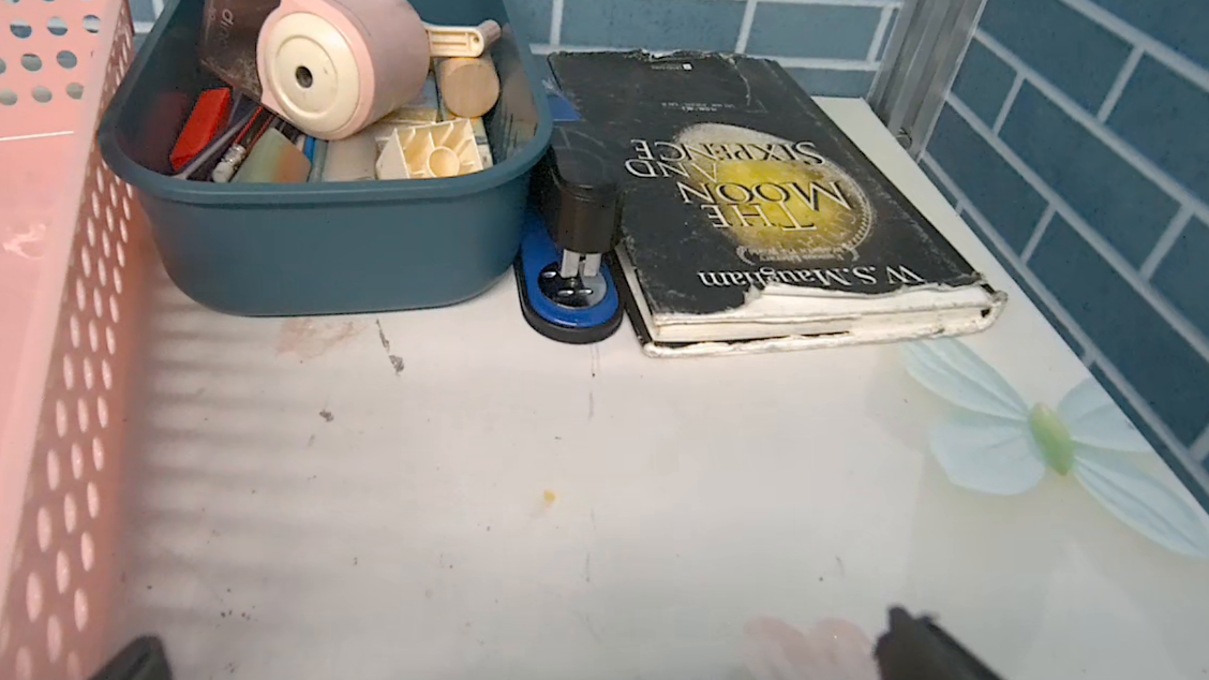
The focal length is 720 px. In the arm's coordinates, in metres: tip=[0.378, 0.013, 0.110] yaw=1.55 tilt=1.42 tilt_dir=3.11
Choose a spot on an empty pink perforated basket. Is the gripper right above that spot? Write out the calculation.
Empty pink perforated basket: at (75, 248)
Where the gripper would land: below the image
Offset right in the image: about -0.112 m
Offset up in the image: about 0.102 m
Image right, in the arm's axes = (cos(yaw), sin(yaw)) = (cos(1.55), sin(1.55)) = (0.021, 1.000)
Image up, in the arm's axes = (-sin(yaw), cos(yaw)) = (-1.000, 0.021)
Move = offset right * image right + offset up * image up = -0.112 * (0.021, 1.000) + 0.102 * (-1.000, 0.021) = (-0.104, -0.110) m
Goal = tip + move = (0.378, 0.013) + (-0.104, -0.110) = (0.274, -0.097) m
Distance to move = sqrt((-0.104)^2 + (-0.110)^2) = 0.151 m
Lined up (within 0.02 m)? 0.151 >= 0.02, so no
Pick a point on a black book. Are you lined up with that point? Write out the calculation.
Black book: at (776, 202)
Where the gripper would land: below the image
Offset right in the image: about 0.130 m
Offset up in the image: about 0.242 m
Image right, in the arm's axes = (cos(yaw), sin(yaw)) = (cos(1.55), sin(1.55)) = (0.021, 1.000)
Image up, in the arm's axes = (-sin(yaw), cos(yaw)) = (-1.000, 0.021)
Move = offset right * image right + offset up * image up = 0.130 * (0.021, 1.000) + 0.242 * (-1.000, 0.021) = (-0.239, 0.135) m
Goal = tip + move = (0.378, 0.013) + (-0.239, 0.135) = (0.139, 0.148) m
Distance to move = sqrt((-0.239)^2 + 0.135^2) = 0.274 m
Lined up (within 0.02 m)? 0.274 >= 0.02, so no
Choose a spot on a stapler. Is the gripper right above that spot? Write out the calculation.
Stapler: at (572, 281)
Where the gripper would land: below the image
Offset right in the image: about 0.030 m
Offset up in the image: about 0.184 m
Image right, in the arm's axes = (cos(yaw), sin(yaw)) = (cos(1.55), sin(1.55)) = (0.021, 1.000)
Image up, in the arm's axes = (-sin(yaw), cos(yaw)) = (-1.000, 0.021)
Move = offset right * image right + offset up * image up = 0.030 * (0.021, 1.000) + 0.184 * (-1.000, 0.021) = (-0.183, 0.034) m
Goal = tip + move = (0.378, 0.013) + (-0.183, 0.034) = (0.195, 0.047) m
Distance to move = sqrt((-0.183)^2 + 0.034^2) = 0.186 m
Lined up (within 0.02 m)? 0.186 >= 0.02, so no
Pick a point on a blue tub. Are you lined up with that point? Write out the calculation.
Blue tub: at (330, 248)
Where the gripper would land: below the image
Offset right in the image: about -0.062 m
Offset up in the image: about 0.163 m
Image right, in the arm's axes = (cos(yaw), sin(yaw)) = (cos(1.55), sin(1.55)) = (0.021, 1.000)
Image up, in the arm's axes = (-sin(yaw), cos(yaw)) = (-1.000, 0.021)
Move = offset right * image right + offset up * image up = -0.062 * (0.021, 1.000) + 0.163 * (-1.000, 0.021) = (-0.164, -0.059) m
Goal = tip + move = (0.378, 0.013) + (-0.164, -0.059) = (0.214, -0.046) m
Distance to move = sqrt((-0.164)^2 + (-0.059)^2) = 0.174 m
Lined up (within 0.02 m)? 0.174 >= 0.02, so no
